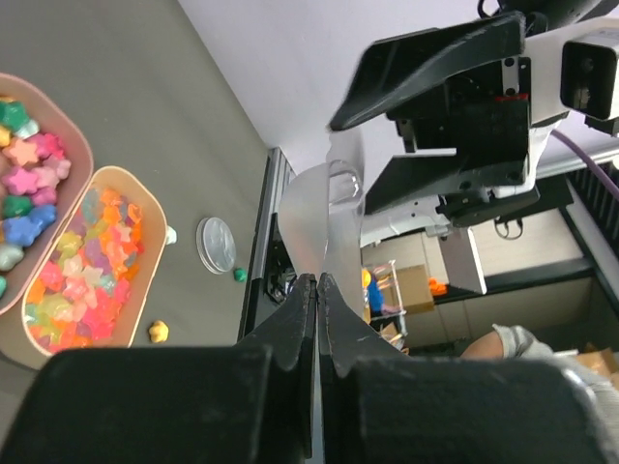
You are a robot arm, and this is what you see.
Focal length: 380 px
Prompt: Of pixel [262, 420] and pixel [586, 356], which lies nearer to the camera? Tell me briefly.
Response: Pixel [262, 420] is the nearer one.

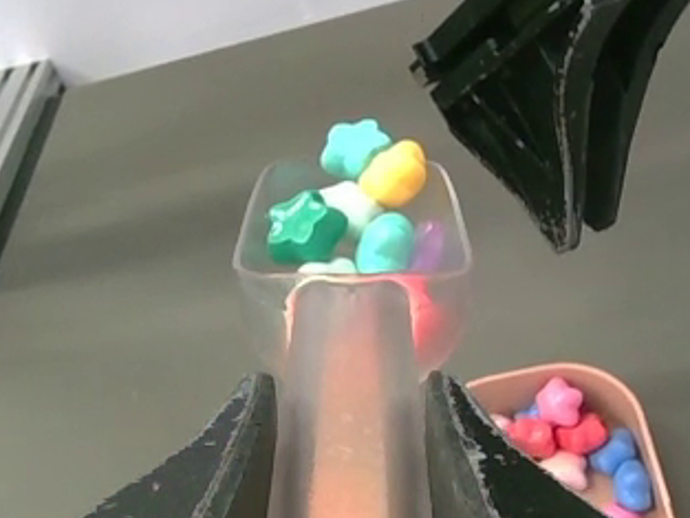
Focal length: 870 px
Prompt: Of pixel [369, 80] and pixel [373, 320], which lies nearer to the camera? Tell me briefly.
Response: Pixel [373, 320] is the nearer one.

